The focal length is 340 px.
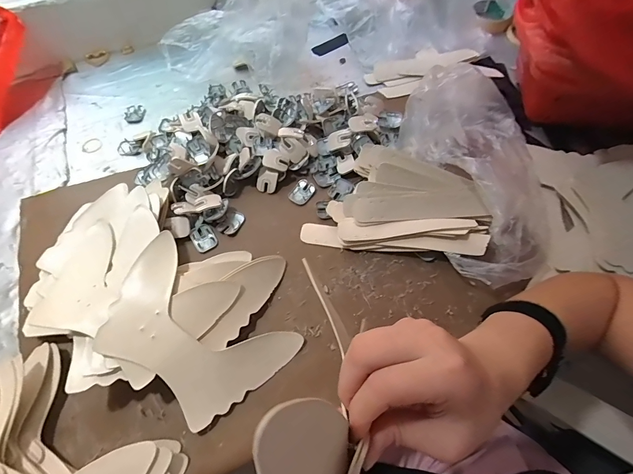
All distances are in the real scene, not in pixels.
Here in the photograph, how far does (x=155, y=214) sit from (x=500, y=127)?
1.581 feet

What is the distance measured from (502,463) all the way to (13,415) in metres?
0.58

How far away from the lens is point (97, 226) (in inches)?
17.26

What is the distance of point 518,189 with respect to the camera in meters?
0.42

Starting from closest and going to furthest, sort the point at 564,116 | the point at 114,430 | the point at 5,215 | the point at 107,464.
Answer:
1. the point at 107,464
2. the point at 114,430
3. the point at 5,215
4. the point at 564,116

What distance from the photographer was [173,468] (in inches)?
13.65

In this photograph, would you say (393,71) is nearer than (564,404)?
No

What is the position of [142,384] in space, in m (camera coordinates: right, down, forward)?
(-0.183, 0.155, 0.354)

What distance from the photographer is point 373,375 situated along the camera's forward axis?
0.650 feet

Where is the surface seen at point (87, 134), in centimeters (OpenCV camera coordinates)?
(-40.7, -18.2, 59.8)

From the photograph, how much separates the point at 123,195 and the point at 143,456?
1.030 ft

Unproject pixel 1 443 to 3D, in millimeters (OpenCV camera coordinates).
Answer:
(-307, 201, 328)

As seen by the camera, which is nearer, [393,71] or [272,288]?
[272,288]

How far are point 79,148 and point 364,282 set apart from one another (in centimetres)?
53.5

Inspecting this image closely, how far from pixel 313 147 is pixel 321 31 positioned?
1.195 feet

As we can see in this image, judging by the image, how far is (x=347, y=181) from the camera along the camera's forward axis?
0.52 metres

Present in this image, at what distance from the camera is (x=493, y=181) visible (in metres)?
0.40

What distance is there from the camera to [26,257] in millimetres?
479

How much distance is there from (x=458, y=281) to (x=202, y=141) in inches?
16.23

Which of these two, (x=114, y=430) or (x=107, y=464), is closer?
(x=107, y=464)

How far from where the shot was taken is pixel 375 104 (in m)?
0.58

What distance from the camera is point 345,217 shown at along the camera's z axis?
47.4cm

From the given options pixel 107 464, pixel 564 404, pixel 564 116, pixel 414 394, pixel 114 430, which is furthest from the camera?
pixel 564 116
